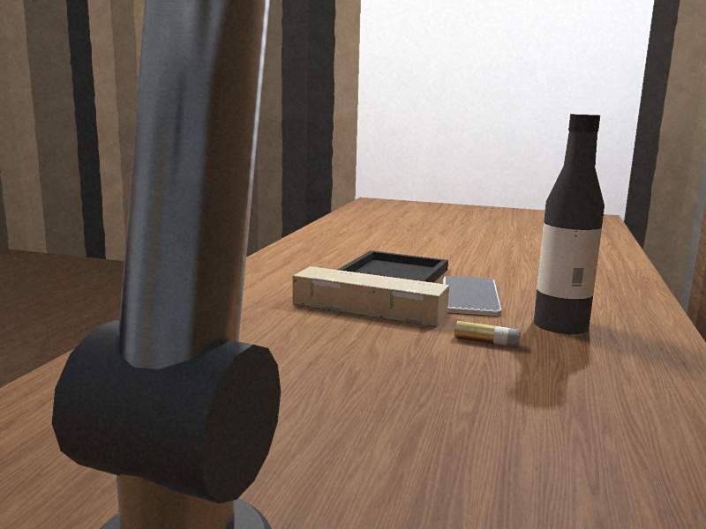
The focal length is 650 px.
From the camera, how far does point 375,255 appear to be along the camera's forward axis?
0.980 m

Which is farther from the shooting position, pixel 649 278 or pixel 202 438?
pixel 649 278

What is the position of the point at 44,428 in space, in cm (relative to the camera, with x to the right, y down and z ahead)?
(-22.7, 12.1, 47.7)

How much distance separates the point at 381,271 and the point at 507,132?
713 millimetres

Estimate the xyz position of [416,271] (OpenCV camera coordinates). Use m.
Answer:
(0.090, 0.009, 0.926)

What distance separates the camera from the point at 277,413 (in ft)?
1.020

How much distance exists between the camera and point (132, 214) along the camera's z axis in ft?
0.889

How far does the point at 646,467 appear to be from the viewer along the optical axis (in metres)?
0.448

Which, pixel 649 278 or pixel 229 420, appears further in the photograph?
pixel 649 278

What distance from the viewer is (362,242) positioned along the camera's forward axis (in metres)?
1.115

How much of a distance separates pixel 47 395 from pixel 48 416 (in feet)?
0.128

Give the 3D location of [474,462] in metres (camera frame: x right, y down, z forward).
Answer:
(0.084, 0.137, 0.448)

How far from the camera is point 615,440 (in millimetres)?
483

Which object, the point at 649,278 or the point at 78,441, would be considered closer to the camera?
the point at 78,441

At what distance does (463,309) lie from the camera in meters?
0.753

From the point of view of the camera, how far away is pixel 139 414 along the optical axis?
10.21 inches

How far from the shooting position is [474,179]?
1522mm

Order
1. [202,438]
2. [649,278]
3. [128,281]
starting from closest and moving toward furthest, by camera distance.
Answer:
[202,438] → [128,281] → [649,278]

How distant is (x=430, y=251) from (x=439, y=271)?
15.6 centimetres

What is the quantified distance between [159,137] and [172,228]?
3.7cm

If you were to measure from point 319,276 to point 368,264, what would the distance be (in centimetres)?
20.0

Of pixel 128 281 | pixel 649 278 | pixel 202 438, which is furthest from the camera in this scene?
pixel 649 278

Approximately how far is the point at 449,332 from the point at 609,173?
92.0 centimetres
